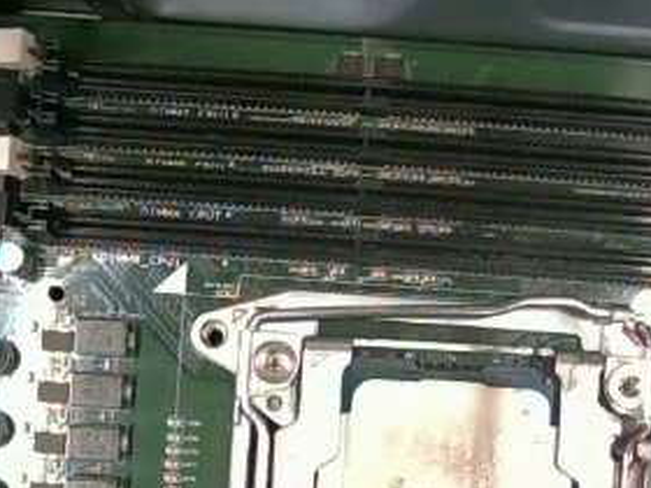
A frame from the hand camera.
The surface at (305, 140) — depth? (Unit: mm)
It's roughly 191 millimeters from the lens.
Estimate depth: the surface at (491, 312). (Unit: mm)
187 millimeters.
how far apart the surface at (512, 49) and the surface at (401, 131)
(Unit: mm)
Straight line: 29 millimeters.
